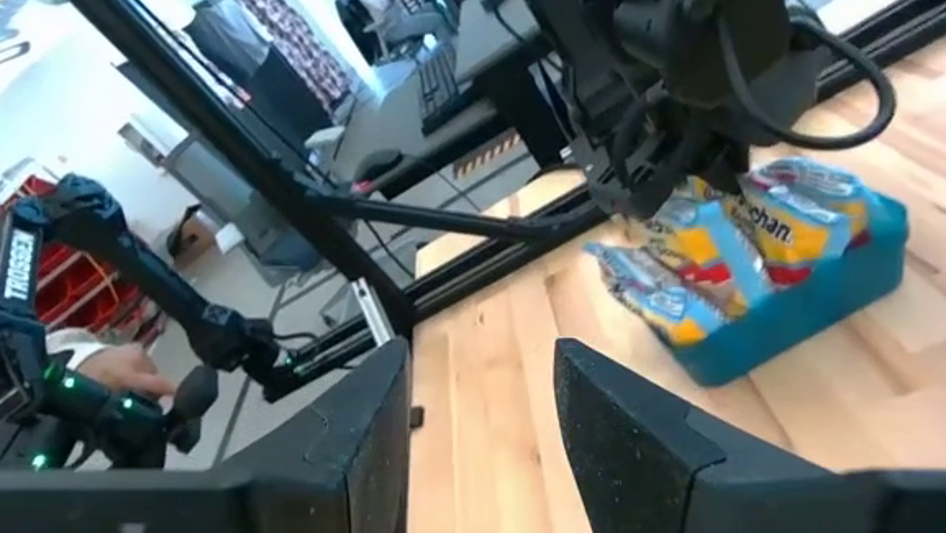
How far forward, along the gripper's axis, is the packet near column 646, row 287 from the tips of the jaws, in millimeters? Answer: The packet near column 646, row 287: 294 millimeters.
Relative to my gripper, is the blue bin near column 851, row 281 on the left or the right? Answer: I'd say right.
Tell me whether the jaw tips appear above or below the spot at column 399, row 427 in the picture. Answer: In the picture, the jaw tips are above the spot at column 399, row 427.
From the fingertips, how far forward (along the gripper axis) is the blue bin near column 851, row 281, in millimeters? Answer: About 243 millimeters, forward only.
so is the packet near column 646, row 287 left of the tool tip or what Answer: no
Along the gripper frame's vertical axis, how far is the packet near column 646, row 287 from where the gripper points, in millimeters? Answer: In the gripper's own frame, the vertical correction needed to align with the packet near column 646, row 287 is 107 millimeters down.
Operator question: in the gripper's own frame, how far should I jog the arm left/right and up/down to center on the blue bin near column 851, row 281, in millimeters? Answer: Move 278 millimeters to the right and 81 millimeters down.
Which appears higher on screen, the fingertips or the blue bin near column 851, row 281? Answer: In the frame, the blue bin near column 851, row 281 appears higher than the fingertips.
